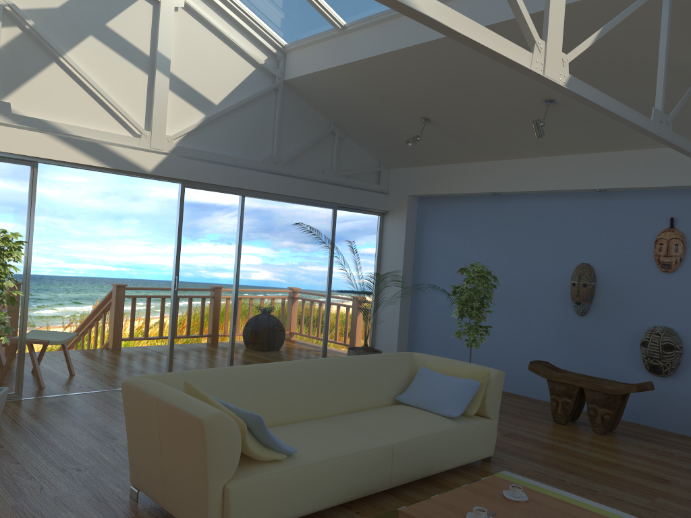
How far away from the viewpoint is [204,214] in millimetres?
6014

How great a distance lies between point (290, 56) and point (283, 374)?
4009 millimetres

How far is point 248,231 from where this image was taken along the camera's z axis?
6387mm

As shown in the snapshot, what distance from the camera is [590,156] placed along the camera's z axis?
19.2 ft

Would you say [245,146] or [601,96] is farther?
[245,146]

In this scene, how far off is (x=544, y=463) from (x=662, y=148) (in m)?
3.05

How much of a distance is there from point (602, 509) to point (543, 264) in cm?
330

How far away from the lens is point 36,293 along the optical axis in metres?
11.1

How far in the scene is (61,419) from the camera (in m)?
4.48

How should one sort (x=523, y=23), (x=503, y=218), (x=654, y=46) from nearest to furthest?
(x=523, y=23) → (x=654, y=46) → (x=503, y=218)

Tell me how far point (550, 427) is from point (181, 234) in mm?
3854

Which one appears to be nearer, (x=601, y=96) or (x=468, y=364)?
(x=601, y=96)

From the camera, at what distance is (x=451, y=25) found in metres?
2.23

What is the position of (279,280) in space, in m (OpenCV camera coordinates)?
(-0.74, 0.24, 6.71)

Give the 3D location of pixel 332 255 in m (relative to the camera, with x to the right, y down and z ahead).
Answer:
(-0.16, -0.04, 7.20)

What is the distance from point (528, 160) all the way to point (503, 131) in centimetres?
54

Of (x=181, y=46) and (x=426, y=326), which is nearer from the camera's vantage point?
(x=181, y=46)

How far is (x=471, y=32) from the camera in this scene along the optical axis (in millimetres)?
2313

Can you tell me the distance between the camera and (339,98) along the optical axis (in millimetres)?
6522

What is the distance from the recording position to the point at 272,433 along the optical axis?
3051 millimetres

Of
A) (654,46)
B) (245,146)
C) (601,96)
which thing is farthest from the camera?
(245,146)

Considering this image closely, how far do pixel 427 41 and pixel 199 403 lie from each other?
3.71 metres

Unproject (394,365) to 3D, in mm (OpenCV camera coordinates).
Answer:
(365, 792, 4459)
